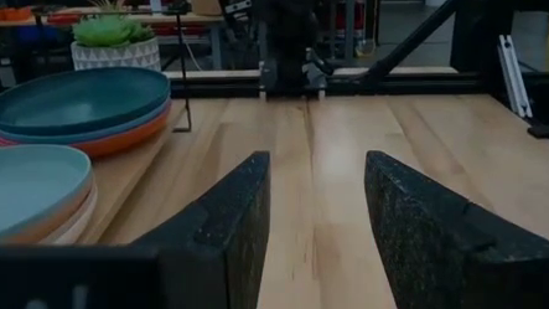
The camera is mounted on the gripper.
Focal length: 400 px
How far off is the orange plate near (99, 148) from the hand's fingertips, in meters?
0.360 m.

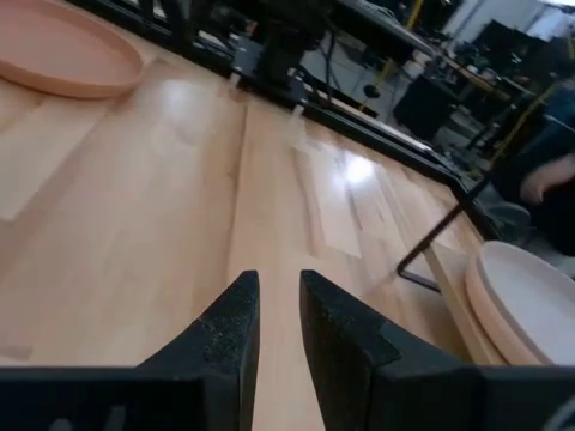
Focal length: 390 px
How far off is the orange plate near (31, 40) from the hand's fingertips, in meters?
0.427 m.

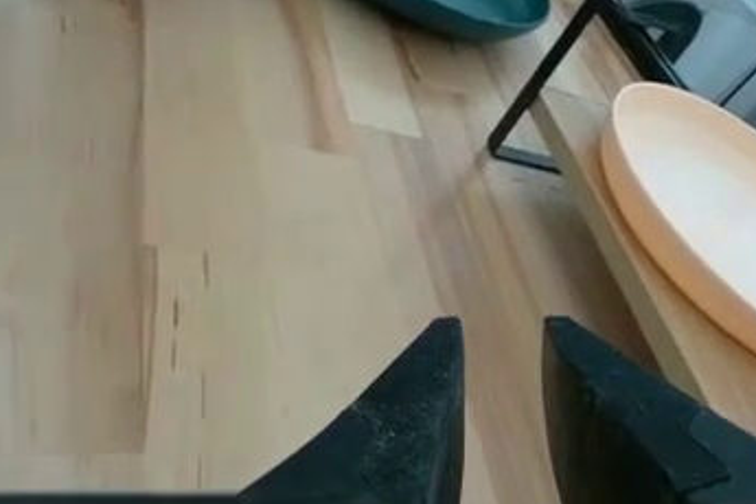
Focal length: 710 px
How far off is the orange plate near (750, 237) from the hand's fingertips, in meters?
0.277 m.

